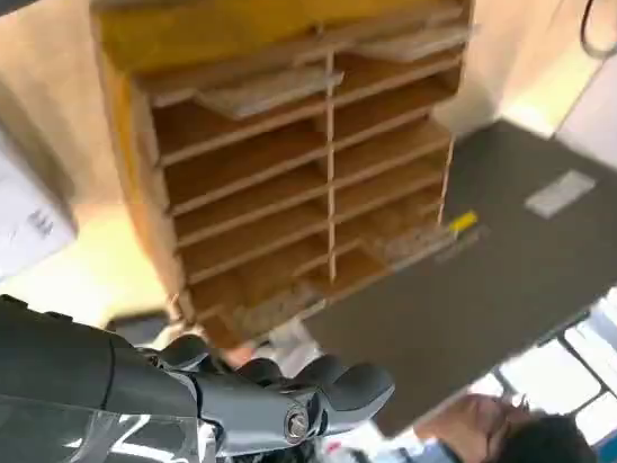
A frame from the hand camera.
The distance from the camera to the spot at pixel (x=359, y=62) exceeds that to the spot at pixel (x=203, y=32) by 0.046 meters.
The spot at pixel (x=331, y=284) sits 0.321 meters from the camera.
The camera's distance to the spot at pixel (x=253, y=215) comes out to 0.281 meters.
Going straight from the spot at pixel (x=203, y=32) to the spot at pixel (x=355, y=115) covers 0.103 meters.
